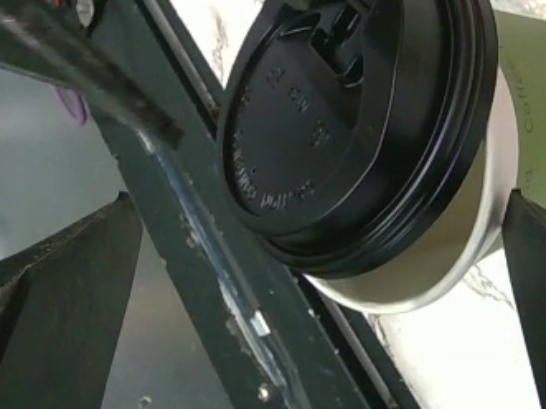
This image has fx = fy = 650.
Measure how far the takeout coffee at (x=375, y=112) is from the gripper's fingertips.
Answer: Approx. 1.3 inches
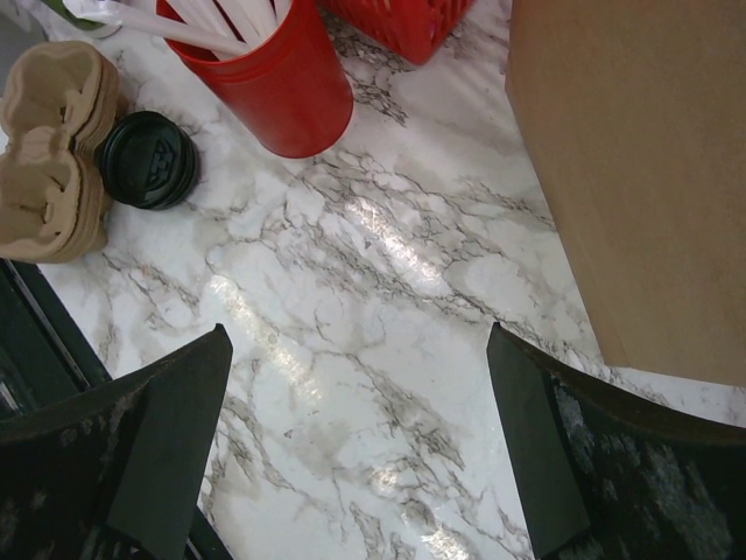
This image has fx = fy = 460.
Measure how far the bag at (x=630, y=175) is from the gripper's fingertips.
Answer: Approx. 6.4 inches
